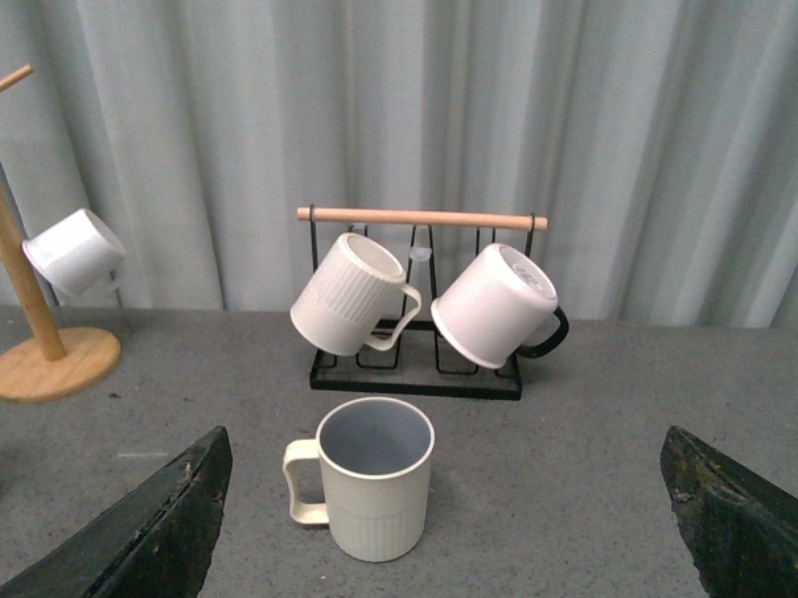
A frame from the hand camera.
What offset, measured in the gripper's frame, separates the fingertips from the cup at <373, 445>?
a) right: 2.5 centimetres, then down: 23.1 centimetres, then forward: 24.6 centimetres
b) left: 2.5 centimetres, then up: 23.1 centimetres, then forward: 24.6 centimetres
c) left: 2.5 centimetres, then down: 23.1 centimetres, then forward: 24.6 centimetres
d) right: 2.5 centimetres, then up: 23.1 centimetres, then forward: 24.6 centimetres
-> c
